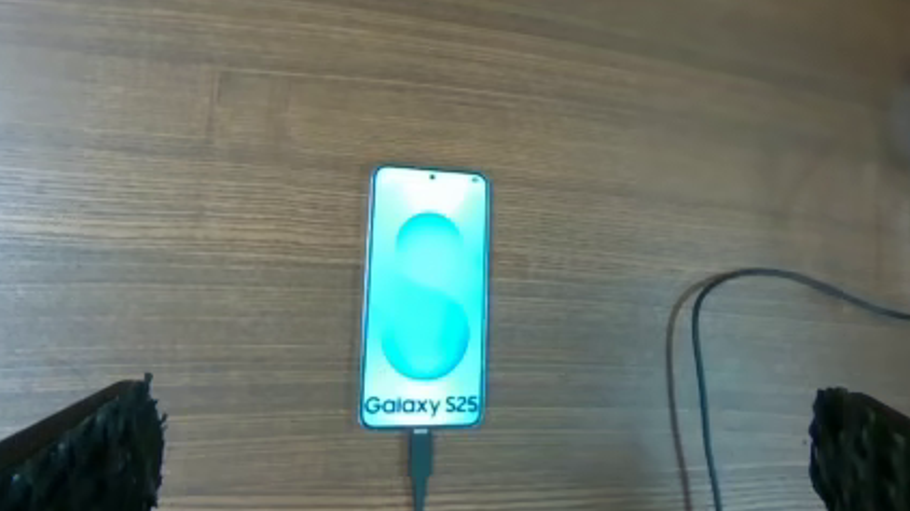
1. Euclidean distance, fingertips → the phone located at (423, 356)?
Approximately 30.7 centimeters
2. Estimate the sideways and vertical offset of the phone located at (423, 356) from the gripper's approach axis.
Left by 4.2 centimeters; down by 19.1 centimeters
